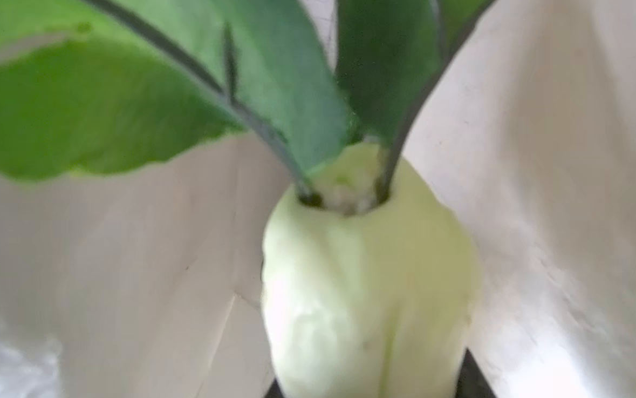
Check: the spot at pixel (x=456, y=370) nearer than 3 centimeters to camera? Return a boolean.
False
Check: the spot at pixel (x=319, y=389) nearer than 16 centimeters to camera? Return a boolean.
True
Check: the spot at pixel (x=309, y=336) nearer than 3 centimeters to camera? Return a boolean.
False
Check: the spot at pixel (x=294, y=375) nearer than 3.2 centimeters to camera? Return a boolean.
False
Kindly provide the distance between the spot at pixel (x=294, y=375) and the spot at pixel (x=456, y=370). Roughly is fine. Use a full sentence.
The segment joining the spot at pixel (x=294, y=375) and the spot at pixel (x=456, y=370) has a length of 0.03 meters.
